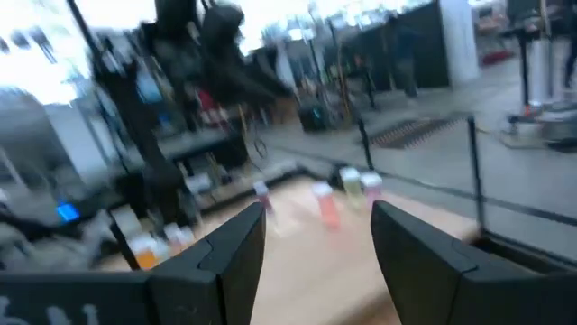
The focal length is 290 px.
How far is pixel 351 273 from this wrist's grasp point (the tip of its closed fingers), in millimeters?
257

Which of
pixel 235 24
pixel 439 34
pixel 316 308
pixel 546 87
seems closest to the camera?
pixel 316 308

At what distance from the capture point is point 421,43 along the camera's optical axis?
17.287ft

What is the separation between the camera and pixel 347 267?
13.66 inches

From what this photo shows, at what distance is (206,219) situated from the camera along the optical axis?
2.402 ft

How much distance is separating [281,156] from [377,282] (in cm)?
395.9

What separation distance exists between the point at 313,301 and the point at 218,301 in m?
0.280

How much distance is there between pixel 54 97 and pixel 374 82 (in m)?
4.885

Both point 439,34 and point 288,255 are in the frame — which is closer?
point 288,255

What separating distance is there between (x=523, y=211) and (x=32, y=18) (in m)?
4.444

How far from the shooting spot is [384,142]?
3777mm

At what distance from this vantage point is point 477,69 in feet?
17.316

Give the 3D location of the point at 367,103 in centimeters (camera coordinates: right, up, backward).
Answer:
(142.3, 116.8, -571.4)

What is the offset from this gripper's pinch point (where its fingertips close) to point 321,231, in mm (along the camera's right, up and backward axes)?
(30, -84, -333)

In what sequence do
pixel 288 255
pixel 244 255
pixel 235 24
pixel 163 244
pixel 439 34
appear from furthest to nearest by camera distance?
pixel 439 34
pixel 163 244
pixel 288 255
pixel 235 24
pixel 244 255

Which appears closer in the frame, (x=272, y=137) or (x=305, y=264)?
(x=305, y=264)

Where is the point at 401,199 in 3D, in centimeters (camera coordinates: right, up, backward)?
(17.0, -5.7, -46.3)

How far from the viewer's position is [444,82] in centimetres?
538.8

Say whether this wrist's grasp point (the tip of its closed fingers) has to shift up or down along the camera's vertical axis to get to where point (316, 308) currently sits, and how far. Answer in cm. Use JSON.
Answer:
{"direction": "down", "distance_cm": 13.1}

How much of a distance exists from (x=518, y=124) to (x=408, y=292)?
366.5 centimetres

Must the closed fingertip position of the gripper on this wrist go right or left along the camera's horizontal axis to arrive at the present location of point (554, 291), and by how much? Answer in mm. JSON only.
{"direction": "right", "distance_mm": 24}

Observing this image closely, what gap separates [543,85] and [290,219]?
11.150ft

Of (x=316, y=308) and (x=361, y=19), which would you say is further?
(x=361, y=19)

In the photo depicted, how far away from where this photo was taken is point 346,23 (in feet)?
16.906

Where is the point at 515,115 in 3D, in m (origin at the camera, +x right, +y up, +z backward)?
(2.246, 0.490, -2.949)

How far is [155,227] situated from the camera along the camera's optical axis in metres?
0.685

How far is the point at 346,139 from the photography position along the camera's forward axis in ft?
14.587
